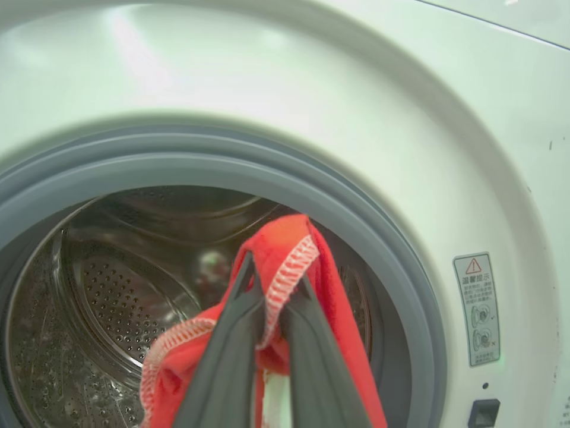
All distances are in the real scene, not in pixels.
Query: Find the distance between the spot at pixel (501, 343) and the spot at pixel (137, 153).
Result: 23.0 cm
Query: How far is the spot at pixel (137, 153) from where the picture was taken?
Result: 13.0 cm
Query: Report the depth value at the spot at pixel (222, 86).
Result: 13.1 cm
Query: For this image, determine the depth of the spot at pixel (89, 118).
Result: 12.2 cm
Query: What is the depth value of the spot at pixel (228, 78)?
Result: 13.2 cm
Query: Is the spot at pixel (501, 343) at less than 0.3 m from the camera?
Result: Yes
